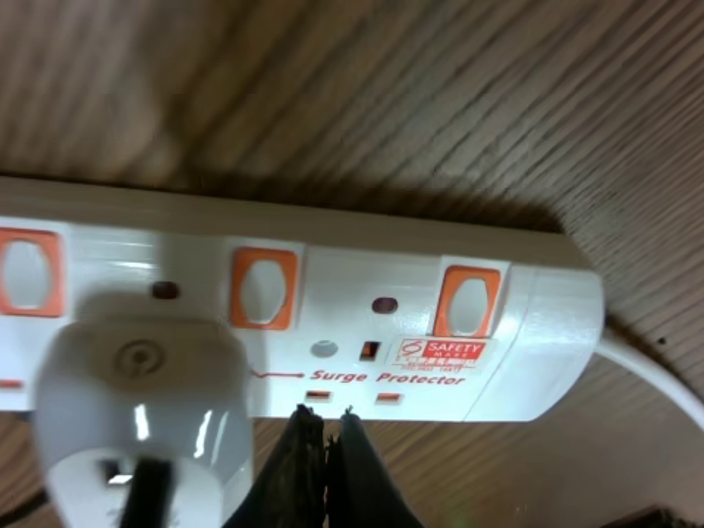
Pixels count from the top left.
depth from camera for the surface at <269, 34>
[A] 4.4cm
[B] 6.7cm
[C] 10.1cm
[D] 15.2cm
[C]
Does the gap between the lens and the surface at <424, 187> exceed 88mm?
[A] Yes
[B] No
[A]
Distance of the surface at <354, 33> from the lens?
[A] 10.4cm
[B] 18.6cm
[A]
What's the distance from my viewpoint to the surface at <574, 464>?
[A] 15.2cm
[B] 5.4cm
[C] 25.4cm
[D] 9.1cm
[C]
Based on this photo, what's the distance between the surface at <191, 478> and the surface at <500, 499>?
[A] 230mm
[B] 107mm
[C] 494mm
[A]
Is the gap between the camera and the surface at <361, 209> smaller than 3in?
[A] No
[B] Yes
[A]
